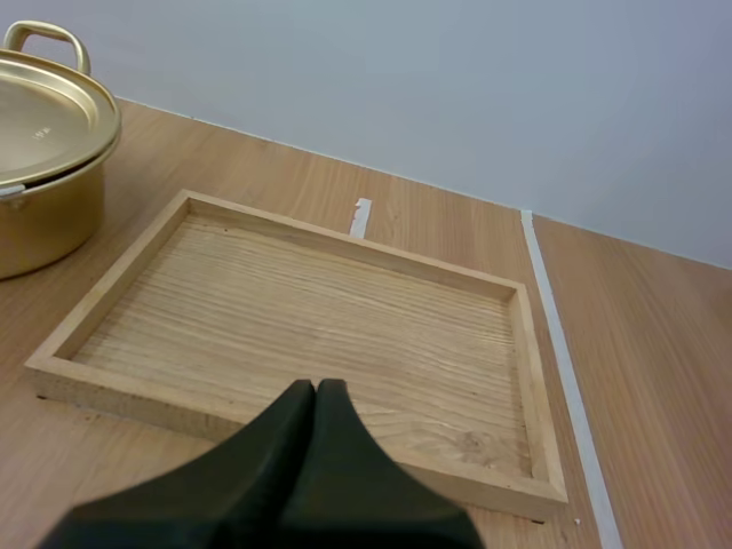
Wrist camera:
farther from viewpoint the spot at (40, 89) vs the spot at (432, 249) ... the spot at (432, 249)
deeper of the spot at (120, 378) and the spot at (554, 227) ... the spot at (554, 227)
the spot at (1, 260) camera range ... 241 mm
